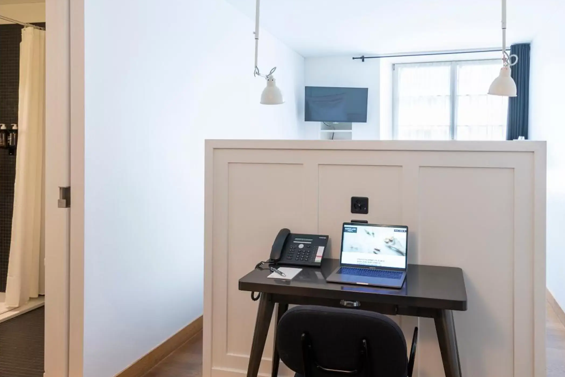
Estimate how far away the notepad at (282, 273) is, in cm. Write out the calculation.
Edges: (269, 269), (301, 271)
True span parallel to the image plane: about 14.9 cm
Apparent span = sqrt((301 - 269)^2 + (271 - 269)^2) = 32 px
Focal length: about 480 px
Depth = focal length * true span / apparent span = 480 * 14.9 / 32 = 223.5 cm
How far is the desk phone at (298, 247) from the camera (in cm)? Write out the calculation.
Edges: (271, 247), (326, 247)
True span parallel to the image plane: about 28.2 cm
Apparent span = 326 - 271 = 55 px
Depth = focal length * true span / apparent span = 480 * 28.2 / 55 = 246.1 cm
